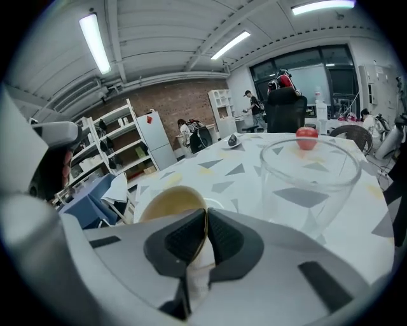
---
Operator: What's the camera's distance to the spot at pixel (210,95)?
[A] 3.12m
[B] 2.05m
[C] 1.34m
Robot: [A]
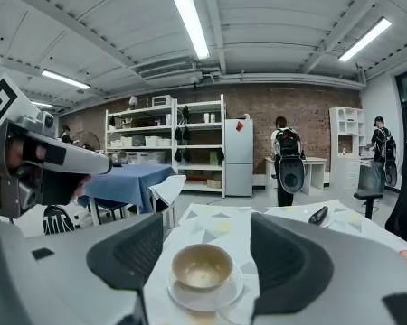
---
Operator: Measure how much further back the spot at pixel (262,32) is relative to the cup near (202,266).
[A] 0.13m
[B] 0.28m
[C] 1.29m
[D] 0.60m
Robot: [C]
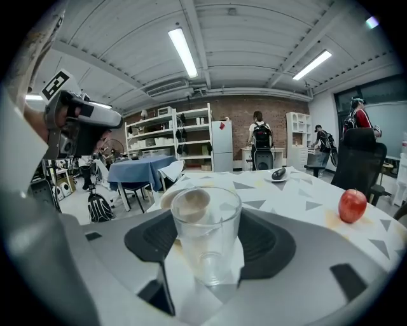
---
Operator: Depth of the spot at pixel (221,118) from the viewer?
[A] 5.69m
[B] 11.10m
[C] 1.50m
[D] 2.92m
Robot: [D]
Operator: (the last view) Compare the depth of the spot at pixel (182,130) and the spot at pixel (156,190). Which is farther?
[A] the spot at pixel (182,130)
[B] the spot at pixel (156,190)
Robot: [A]
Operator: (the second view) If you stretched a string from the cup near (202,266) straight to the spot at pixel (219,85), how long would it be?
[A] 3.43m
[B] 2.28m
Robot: [A]
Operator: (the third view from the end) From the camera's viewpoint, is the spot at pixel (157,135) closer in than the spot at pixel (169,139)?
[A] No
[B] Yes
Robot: [B]
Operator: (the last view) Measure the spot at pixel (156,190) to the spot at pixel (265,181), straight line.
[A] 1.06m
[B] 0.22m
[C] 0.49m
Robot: [A]
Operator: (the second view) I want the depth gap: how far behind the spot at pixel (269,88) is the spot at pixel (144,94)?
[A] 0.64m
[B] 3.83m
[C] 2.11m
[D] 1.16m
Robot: [A]
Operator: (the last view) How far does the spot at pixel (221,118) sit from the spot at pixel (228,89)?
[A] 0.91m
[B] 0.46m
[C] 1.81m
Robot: [A]
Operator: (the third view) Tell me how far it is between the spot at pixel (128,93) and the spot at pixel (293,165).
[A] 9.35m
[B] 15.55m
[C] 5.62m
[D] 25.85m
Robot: [C]
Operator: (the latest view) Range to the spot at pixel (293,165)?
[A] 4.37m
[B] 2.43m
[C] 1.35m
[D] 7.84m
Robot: [B]
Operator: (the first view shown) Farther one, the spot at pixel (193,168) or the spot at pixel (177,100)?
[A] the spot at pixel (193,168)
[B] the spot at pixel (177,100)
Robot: [B]
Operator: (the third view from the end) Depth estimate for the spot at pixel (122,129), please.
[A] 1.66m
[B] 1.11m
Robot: [A]
